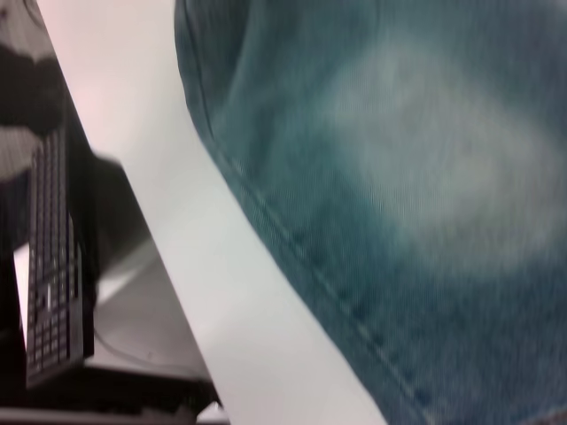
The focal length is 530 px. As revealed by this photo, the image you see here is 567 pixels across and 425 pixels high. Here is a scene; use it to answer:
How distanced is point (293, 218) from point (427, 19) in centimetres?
14.9

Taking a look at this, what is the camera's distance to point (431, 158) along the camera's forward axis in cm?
30.1

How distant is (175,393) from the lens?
109.5cm

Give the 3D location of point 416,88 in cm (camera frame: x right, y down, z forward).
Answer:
(7.6, -7.5, 32.3)

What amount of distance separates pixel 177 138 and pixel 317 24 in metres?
0.146

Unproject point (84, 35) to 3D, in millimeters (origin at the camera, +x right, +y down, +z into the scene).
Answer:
(-228, -199, 604)

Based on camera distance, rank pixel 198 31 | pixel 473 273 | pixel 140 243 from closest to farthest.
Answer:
pixel 473 273 → pixel 198 31 → pixel 140 243

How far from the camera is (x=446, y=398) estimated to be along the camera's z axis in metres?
0.251

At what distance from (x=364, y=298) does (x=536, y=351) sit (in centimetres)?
8.8

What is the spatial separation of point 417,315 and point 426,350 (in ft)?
0.058

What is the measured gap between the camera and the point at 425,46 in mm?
329

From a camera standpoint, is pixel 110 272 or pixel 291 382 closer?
pixel 291 382

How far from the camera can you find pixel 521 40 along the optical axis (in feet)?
0.965

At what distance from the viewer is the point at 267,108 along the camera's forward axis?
39.0 cm

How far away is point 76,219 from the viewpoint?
0.774 m

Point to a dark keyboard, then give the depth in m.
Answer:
[53,266], 0.816 m

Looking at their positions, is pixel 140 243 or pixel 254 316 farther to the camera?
pixel 140 243

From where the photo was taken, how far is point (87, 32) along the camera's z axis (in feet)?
1.978
